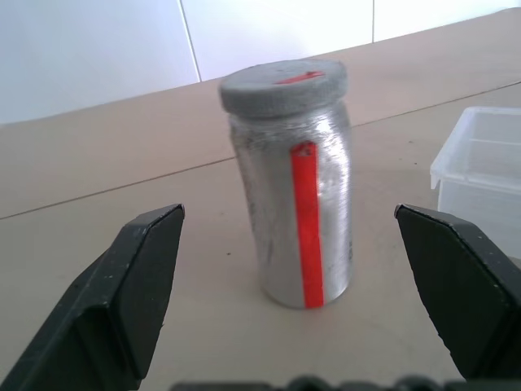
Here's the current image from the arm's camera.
(1) Jaw opening for the red strip (millimeters)?
Solution: 10
(2) Camera-to-red strip range (millimeters)?
Solution: 143
